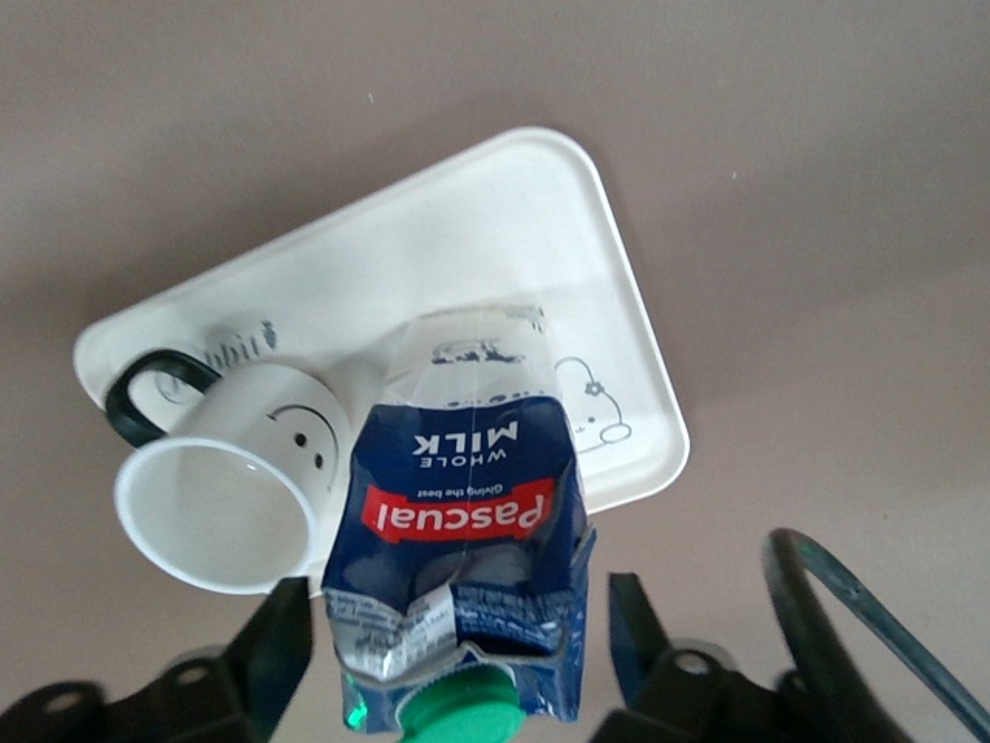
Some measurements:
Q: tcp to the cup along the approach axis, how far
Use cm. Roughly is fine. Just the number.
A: 14
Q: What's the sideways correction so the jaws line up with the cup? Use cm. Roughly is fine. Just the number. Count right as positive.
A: -13
